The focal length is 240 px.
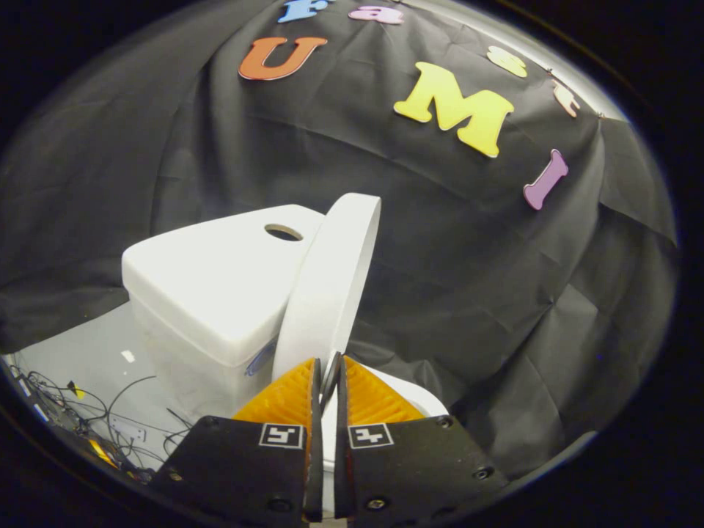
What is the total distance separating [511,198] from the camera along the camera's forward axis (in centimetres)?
73.7

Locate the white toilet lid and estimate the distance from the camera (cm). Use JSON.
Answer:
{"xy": [332, 279], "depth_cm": 14.2}

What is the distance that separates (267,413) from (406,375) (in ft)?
4.123

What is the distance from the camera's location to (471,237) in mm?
852

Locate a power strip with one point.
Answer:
[133, 433]

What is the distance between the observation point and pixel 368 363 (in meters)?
1.122

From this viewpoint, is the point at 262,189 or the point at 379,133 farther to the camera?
the point at 262,189

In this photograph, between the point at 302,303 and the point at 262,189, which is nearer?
the point at 302,303

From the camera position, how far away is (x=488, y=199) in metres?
0.768

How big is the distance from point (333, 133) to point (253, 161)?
1.228 ft

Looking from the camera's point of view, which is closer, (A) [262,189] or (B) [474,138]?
(B) [474,138]

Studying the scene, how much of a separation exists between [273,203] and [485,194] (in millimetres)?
870

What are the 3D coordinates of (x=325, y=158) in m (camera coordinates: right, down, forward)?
(-0.095, -0.466, 0.824)

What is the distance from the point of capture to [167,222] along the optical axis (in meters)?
0.941

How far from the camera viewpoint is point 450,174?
0.759 m

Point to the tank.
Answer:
(207, 293)

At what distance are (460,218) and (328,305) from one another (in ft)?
2.778

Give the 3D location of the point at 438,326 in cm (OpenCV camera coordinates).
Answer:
(41.3, 33.3, 102.3)

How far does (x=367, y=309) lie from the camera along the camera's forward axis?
1.075 meters

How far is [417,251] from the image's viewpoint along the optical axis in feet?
3.040
